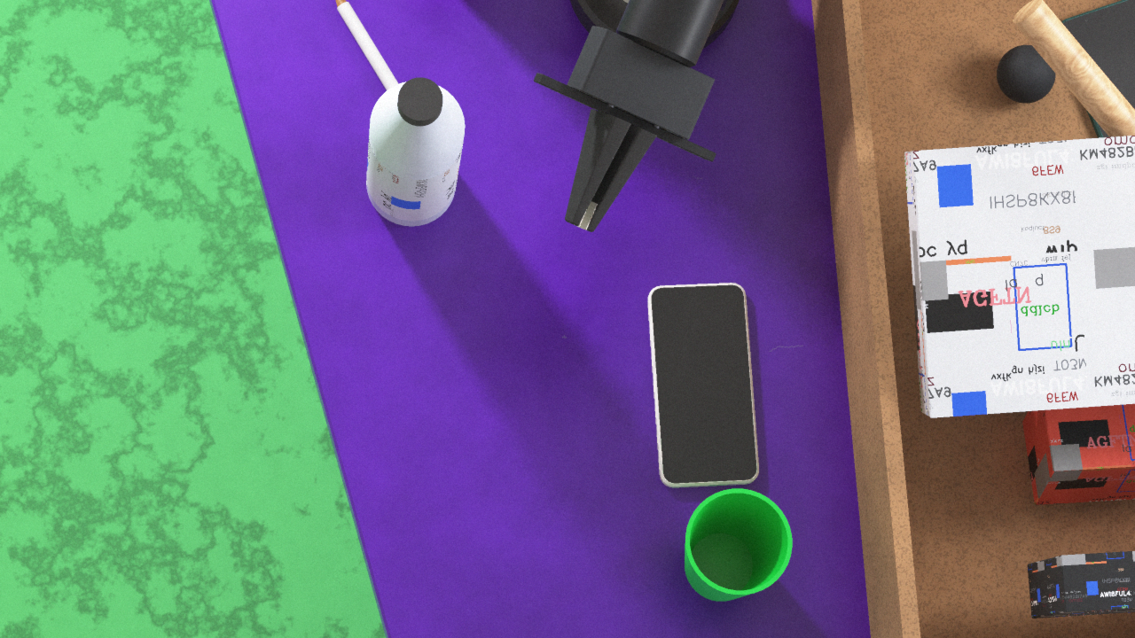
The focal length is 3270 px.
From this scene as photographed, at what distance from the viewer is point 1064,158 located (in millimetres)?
2207

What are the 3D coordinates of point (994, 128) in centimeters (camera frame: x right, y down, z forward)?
(31.4, -14.1, 240.2)

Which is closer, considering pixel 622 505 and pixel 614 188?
pixel 614 188

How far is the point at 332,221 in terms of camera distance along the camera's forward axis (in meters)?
2.350

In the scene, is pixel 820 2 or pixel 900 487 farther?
pixel 820 2

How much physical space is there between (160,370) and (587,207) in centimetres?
121.6

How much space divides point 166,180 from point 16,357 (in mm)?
229

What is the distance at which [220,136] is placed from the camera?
3.235m

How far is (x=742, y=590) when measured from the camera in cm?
220.5

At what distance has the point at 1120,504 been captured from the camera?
234.3 centimetres

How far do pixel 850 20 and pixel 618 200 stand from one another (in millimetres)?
219

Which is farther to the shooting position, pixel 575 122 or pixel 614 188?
pixel 575 122

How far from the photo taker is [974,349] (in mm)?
2211

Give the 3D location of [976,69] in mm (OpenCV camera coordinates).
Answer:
(302, -184, 2411)

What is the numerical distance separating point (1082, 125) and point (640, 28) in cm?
51.3

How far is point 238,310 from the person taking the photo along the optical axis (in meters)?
3.195

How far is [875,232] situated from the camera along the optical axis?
2.254 m
